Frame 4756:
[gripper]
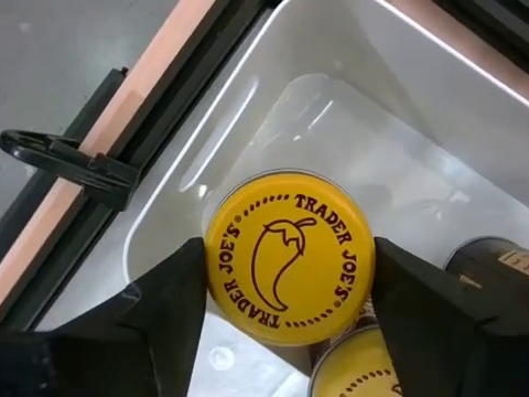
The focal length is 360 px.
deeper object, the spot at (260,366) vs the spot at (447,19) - the spot at (260,366)
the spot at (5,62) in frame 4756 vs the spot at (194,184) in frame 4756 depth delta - 92.4 centimetres
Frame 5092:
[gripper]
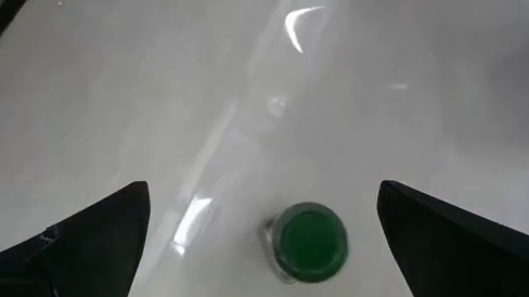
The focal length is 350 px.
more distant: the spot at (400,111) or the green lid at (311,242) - the spot at (400,111)
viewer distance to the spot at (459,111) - 34.9 centimetres
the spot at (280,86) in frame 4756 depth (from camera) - 18.7 centimetres
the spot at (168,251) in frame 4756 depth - 16.7 centimetres
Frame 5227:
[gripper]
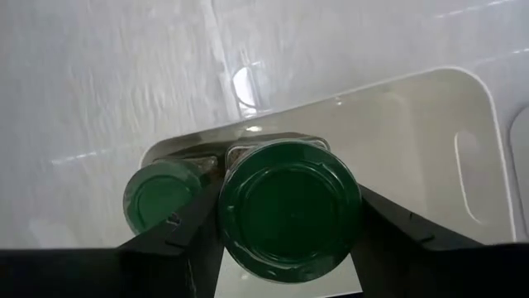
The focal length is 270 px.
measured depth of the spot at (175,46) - 22.6 centimetres
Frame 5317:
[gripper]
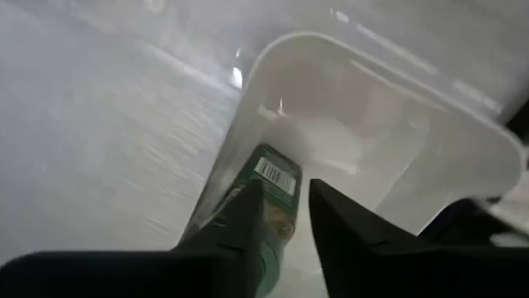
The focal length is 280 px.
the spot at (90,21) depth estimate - 21.0 centimetres
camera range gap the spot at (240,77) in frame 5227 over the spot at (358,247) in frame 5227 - 13.8 centimetres
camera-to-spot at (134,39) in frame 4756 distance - 104.7 centimetres
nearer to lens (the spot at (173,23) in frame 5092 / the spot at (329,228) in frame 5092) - the spot at (329,228) in frame 5092
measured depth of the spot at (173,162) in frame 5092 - 31.6 centimetres
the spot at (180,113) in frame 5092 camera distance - 32.9 centimetres
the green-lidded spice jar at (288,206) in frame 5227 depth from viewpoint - 8.1 centimetres
